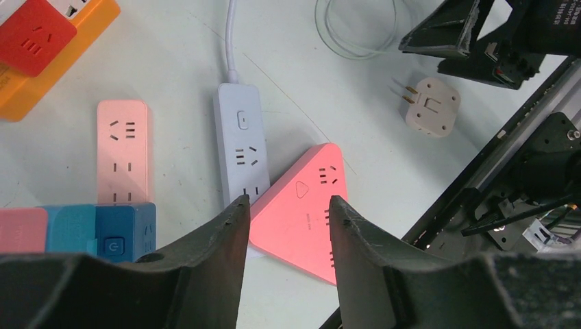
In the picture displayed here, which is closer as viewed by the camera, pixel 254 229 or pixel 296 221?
pixel 254 229

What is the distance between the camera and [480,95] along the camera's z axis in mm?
386

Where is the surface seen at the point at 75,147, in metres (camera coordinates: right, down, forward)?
(-0.217, -0.018, 0.291)

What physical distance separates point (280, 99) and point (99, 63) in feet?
0.63

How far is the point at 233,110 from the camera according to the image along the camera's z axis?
293 millimetres

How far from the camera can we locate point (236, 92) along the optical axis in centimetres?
29.6

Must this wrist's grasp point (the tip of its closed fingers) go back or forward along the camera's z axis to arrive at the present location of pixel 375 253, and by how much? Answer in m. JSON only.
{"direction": "back", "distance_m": 0.073}

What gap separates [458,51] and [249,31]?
216 millimetres

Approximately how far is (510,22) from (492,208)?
0.738 feet

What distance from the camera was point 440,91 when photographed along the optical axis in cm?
35.8

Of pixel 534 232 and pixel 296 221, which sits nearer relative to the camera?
pixel 296 221

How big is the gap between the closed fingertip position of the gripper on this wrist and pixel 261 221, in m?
0.12

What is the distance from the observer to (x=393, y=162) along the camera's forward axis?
356mm

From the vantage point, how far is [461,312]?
0.04 m

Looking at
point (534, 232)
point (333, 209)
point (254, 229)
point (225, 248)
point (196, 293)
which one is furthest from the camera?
point (534, 232)

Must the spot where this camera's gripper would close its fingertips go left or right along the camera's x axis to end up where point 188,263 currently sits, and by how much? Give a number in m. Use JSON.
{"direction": "left", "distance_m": 0.022}

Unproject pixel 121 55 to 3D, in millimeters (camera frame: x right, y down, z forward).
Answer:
(-179, -115, 306)

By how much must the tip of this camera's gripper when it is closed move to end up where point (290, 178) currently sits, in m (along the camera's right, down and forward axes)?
(0.000, -0.006, 0.140)

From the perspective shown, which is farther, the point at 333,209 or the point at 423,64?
the point at 423,64

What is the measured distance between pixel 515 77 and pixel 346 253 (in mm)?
277

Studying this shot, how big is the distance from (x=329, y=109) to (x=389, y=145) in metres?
0.09

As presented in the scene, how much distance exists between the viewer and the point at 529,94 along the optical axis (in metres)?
0.40

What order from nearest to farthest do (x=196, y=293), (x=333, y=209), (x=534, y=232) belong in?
(x=196, y=293) → (x=333, y=209) → (x=534, y=232)

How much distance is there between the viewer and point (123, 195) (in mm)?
271

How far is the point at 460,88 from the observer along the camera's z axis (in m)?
0.38

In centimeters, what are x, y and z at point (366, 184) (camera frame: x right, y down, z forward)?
(8.6, 2.3, 34.7)

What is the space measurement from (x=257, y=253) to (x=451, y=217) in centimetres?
24.1
